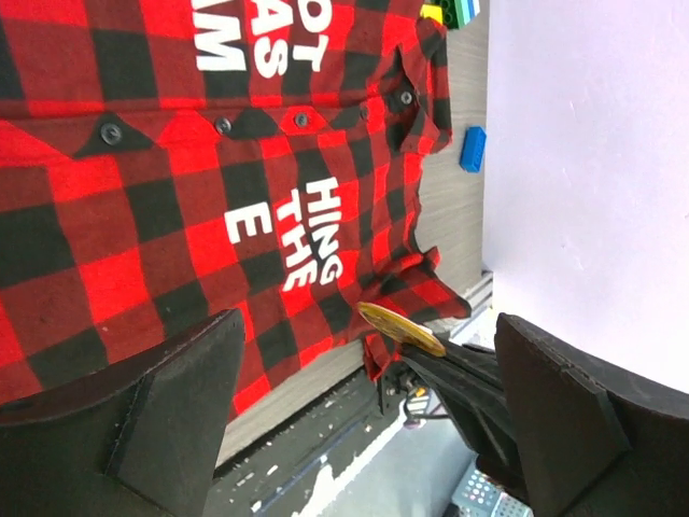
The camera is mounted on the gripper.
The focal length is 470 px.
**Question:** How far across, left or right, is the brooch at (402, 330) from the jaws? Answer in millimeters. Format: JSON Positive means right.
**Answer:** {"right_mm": 15}

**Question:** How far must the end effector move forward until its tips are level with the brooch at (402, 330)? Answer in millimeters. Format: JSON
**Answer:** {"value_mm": 27}

